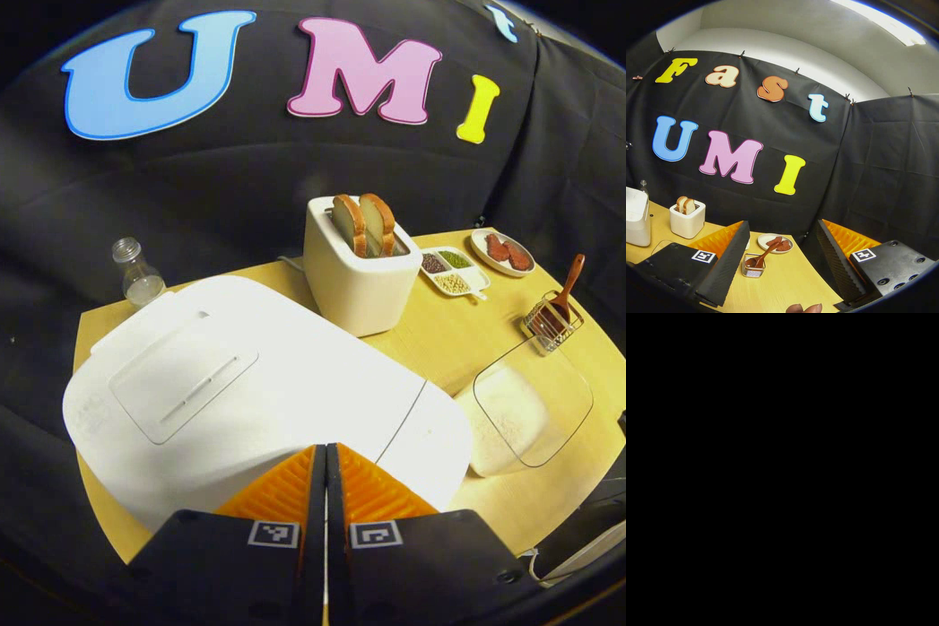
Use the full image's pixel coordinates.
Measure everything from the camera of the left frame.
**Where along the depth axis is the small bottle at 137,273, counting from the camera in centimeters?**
roughly 33.9 centimetres

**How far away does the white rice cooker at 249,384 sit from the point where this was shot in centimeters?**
roughly 17.2 centimetres

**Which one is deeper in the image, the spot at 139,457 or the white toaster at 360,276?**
the white toaster at 360,276

